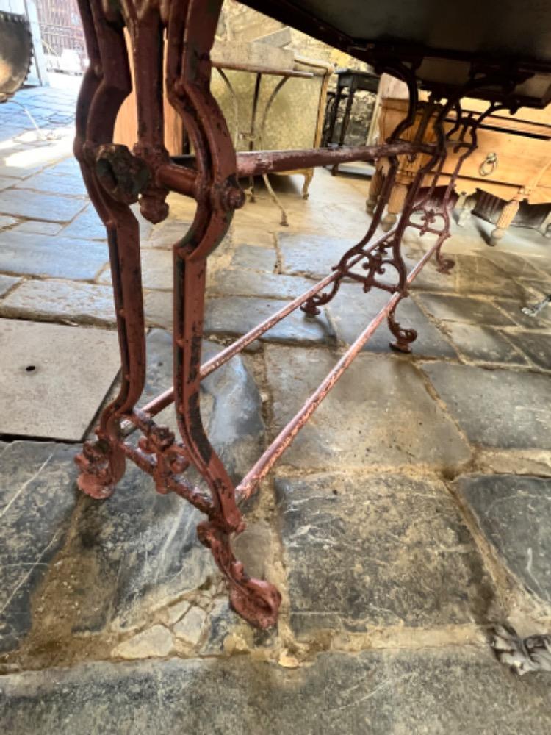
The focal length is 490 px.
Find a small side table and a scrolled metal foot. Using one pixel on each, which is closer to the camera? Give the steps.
Small side table: pixel (353, 87), depth ≈ 277.1 cm
Scrolled metal foot: pixel (241, 584), depth ≈ 66.8 cm
Comparison: 66.8 < 277.1
Answer: scrolled metal foot
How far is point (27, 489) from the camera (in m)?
0.790
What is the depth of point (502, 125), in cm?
186.8
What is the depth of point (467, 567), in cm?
79.3
